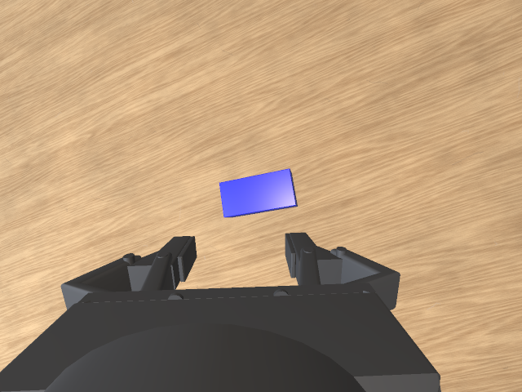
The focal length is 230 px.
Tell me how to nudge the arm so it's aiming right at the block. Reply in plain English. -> Needs 1.1 cm right and 1.3 cm up to point at the block.
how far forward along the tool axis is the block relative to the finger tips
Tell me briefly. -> About 7.2 cm, forward only.
